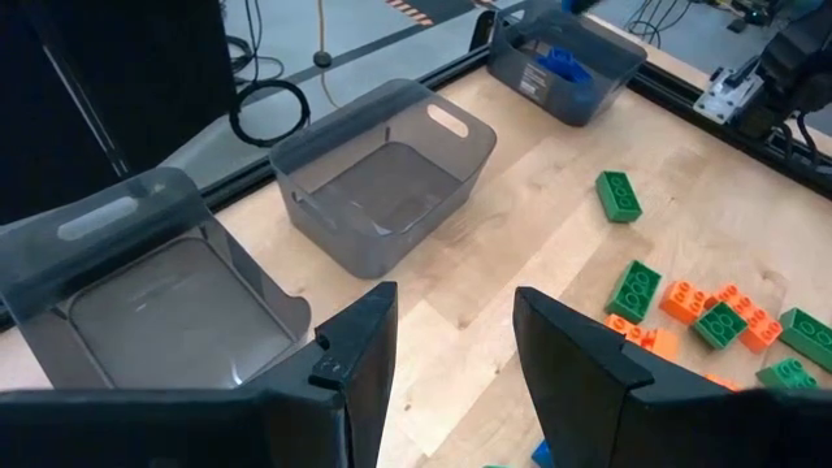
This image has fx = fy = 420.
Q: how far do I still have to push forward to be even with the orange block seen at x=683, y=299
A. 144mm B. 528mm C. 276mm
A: C. 276mm
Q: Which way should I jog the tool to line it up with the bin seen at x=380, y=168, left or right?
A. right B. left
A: B. left
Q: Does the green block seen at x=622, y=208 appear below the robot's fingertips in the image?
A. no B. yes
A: A. no
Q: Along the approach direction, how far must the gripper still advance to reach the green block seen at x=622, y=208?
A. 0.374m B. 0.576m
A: A. 0.374m
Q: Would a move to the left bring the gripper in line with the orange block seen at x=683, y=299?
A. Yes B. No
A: B. No
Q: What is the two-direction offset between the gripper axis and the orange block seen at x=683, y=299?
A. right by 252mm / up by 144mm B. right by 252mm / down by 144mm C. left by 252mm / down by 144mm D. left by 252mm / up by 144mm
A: B. right by 252mm / down by 144mm
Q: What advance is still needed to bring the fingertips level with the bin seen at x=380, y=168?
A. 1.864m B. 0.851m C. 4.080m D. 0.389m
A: D. 0.389m
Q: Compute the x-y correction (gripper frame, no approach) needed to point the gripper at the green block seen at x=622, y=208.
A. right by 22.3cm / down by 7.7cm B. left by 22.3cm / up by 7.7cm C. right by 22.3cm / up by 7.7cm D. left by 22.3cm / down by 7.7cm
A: A. right by 22.3cm / down by 7.7cm
